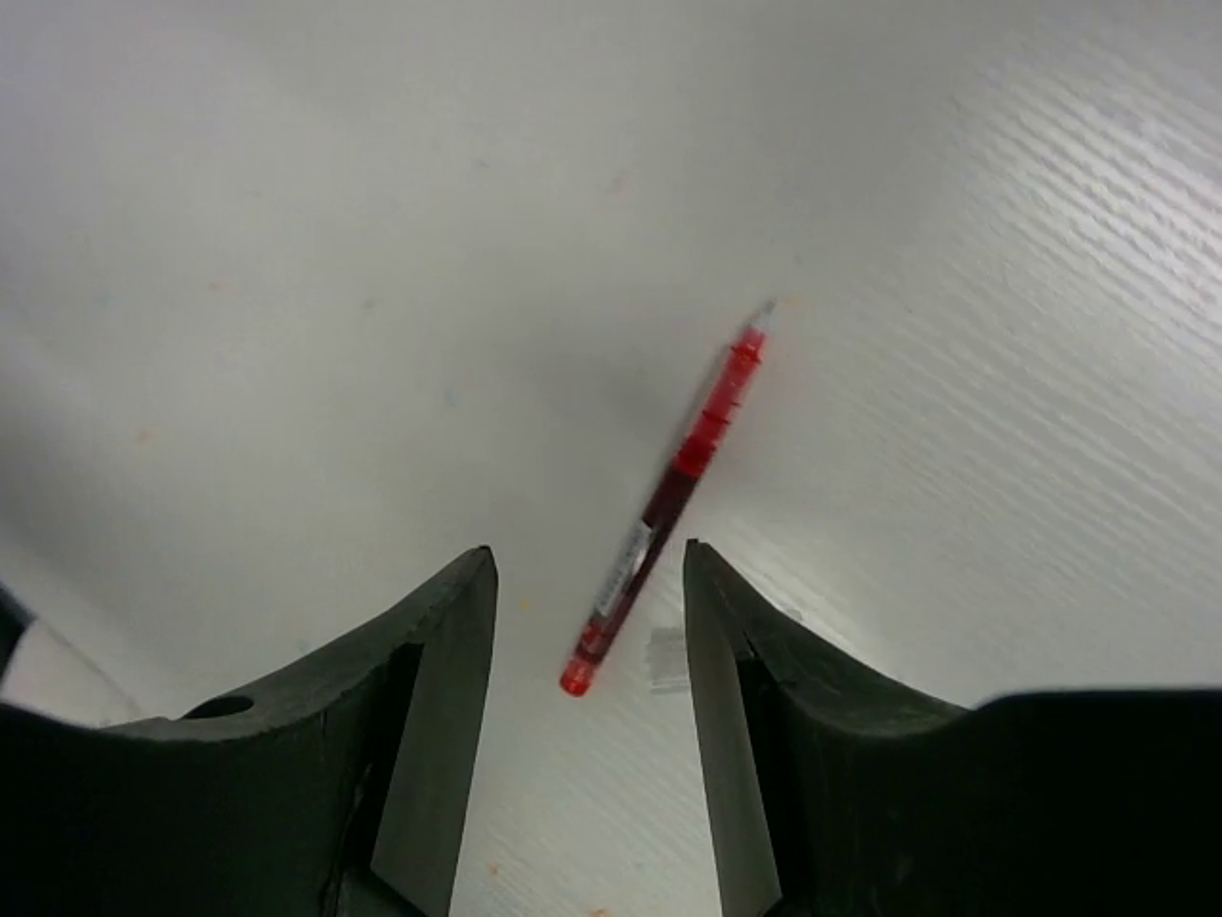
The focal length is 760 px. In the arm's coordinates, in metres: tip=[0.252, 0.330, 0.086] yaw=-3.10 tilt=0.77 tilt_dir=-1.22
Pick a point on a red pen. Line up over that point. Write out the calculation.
Red pen: pixel (646, 539)
Spot straight below the gripper: (655, 505)
Gap right in the image ~ -0.002 m
Gap up in the image ~ -0.010 m
Image right, in the arm's axes = (cos(yaw), sin(yaw)) = (cos(-3.10), sin(-3.10)) = (-0.999, -0.042)
Image up, in the arm's axes = (-sin(yaw), cos(yaw)) = (0.042, -0.999)
Move = gap right * image right + gap up * image up = -0.002 * (-0.999, -0.042) + (-0.010) * (0.042, -0.999) = (0.002, 0.010) m
Goal = tip + move = (0.252, 0.330) + (0.002, 0.010) = (0.254, 0.340) m
Distance to move = sqrt(0.002**2 + 0.010**2) = 0.010 m
Lined up before the move (within 0.02 m)? 0.010 < 0.02, so yes
